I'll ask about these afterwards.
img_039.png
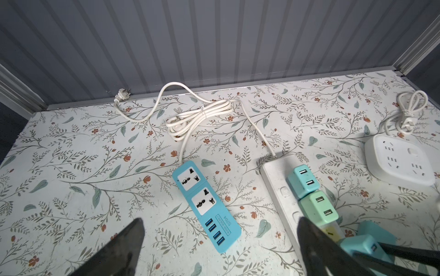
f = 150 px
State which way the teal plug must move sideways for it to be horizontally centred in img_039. left
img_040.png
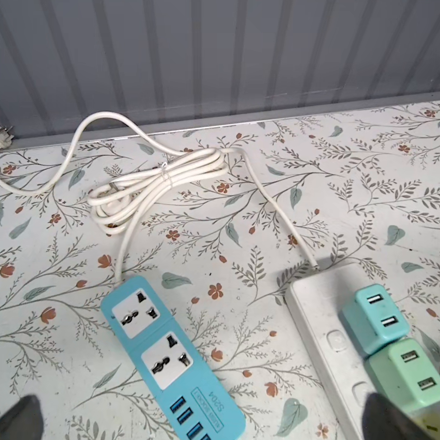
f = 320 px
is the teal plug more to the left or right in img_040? right
